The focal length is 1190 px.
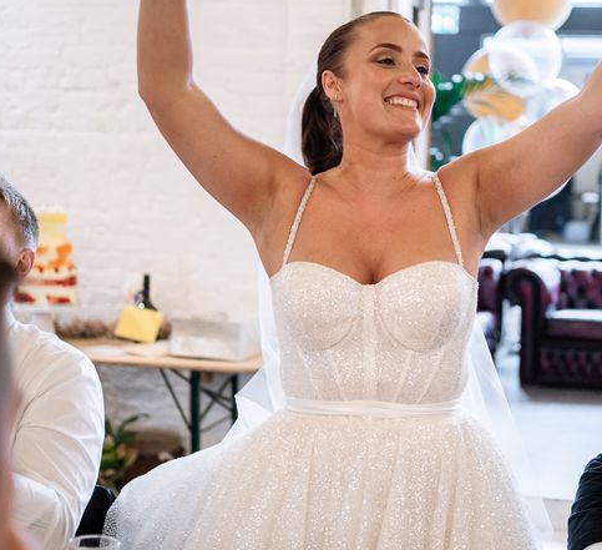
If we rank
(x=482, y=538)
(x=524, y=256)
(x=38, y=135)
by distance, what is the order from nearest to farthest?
(x=482, y=538) < (x=38, y=135) < (x=524, y=256)

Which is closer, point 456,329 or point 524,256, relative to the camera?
point 456,329

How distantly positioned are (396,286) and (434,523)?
43cm

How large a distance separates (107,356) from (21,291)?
0.46 m

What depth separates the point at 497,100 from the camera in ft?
24.1

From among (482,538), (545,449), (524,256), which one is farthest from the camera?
(524,256)

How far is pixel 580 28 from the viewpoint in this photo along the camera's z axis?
1265 centimetres

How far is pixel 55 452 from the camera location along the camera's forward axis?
218 cm

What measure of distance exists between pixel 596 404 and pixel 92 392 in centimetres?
628

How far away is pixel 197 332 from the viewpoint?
4.54 meters

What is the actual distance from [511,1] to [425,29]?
1.54m

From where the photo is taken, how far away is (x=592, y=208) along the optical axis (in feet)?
58.1

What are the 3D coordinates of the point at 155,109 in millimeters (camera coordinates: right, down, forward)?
(-278, -316, 2264)

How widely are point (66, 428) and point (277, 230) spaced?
545 millimetres

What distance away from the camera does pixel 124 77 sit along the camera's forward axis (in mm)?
5181

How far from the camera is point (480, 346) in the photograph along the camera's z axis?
2.63 metres

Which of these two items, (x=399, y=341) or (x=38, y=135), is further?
(x=38, y=135)

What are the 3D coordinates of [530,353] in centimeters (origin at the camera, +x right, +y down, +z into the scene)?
(164, 56, 852)

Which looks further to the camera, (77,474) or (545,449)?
(545,449)

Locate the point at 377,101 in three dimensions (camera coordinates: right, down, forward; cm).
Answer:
(15, -35, 236)

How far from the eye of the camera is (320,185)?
93.4 inches

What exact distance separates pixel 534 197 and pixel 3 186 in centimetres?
102

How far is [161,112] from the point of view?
7.42 ft
